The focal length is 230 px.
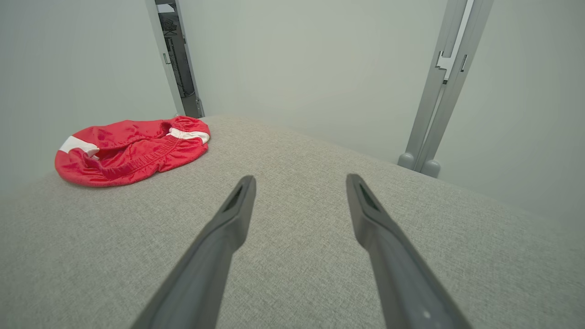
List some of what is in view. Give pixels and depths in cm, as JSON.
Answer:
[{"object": "garment", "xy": [132, 148], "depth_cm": 36.9}]

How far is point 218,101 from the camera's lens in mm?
1057

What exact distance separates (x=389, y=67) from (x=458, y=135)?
0.774ft

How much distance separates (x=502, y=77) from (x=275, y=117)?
2.167 ft

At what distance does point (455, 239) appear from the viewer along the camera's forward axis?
0.726 feet

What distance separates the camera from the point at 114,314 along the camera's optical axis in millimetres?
173

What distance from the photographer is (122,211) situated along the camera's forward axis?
26.5 centimetres

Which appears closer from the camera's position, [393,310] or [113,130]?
[393,310]

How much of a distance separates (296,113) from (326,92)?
0.145m

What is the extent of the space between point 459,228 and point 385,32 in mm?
493

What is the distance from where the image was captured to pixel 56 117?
2.012 ft

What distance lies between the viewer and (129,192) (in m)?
0.295

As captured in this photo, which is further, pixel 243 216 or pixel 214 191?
pixel 214 191

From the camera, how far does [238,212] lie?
0.084 meters

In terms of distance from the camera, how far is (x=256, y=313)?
0.168m

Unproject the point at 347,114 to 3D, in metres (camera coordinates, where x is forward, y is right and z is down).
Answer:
(0.691, 0.172, -0.153)

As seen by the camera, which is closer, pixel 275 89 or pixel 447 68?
pixel 447 68

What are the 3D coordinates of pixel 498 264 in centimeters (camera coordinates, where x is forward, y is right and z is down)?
(19.6, 18.8, 9.1)
